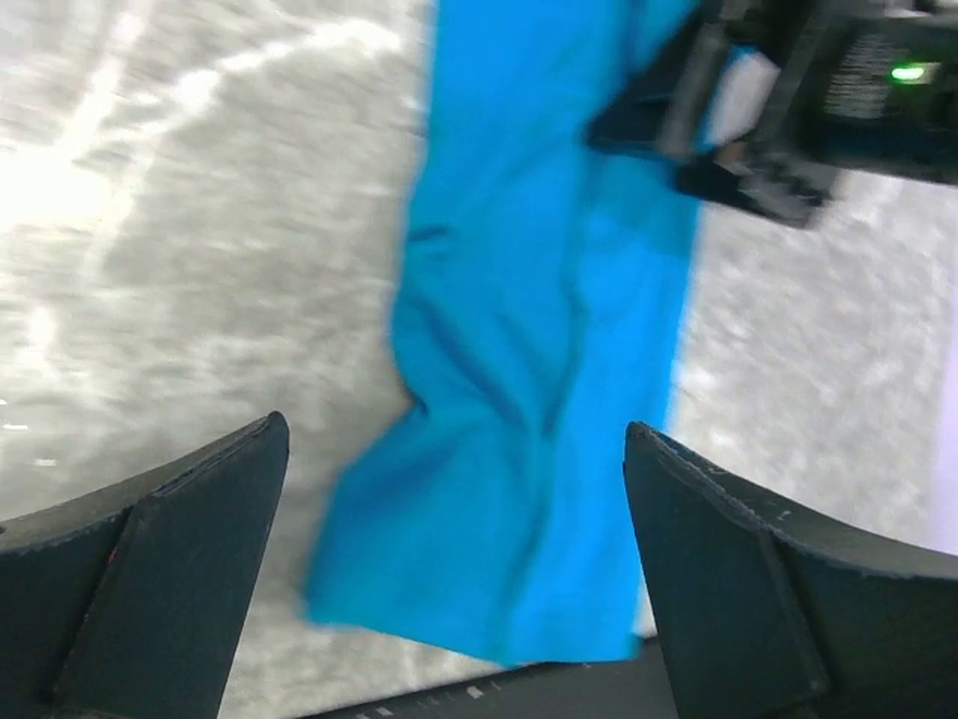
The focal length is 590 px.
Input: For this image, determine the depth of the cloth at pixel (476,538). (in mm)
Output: Roughly 299 mm.
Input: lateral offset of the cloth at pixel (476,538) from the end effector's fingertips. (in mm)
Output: 5 mm to the right.
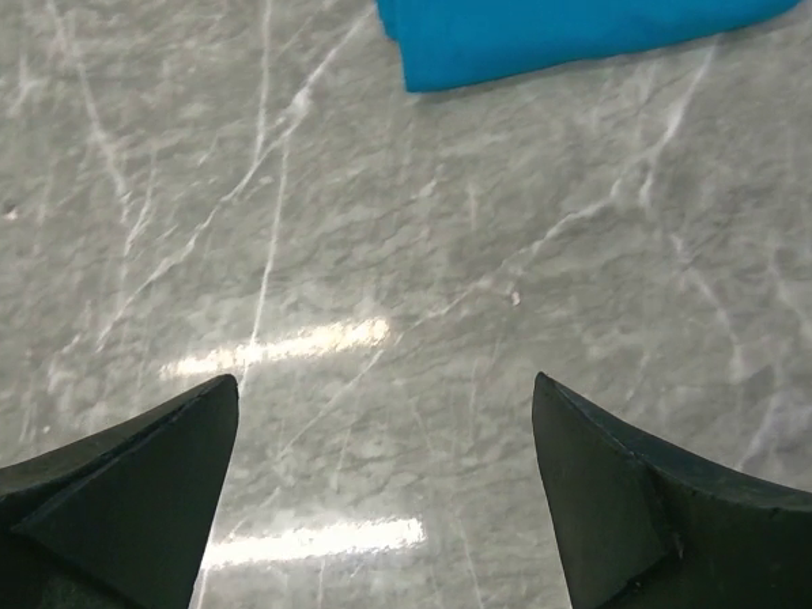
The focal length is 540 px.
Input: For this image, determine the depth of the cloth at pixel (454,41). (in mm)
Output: Roughly 292 mm.
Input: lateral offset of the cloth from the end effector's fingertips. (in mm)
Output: 33 mm to the right.
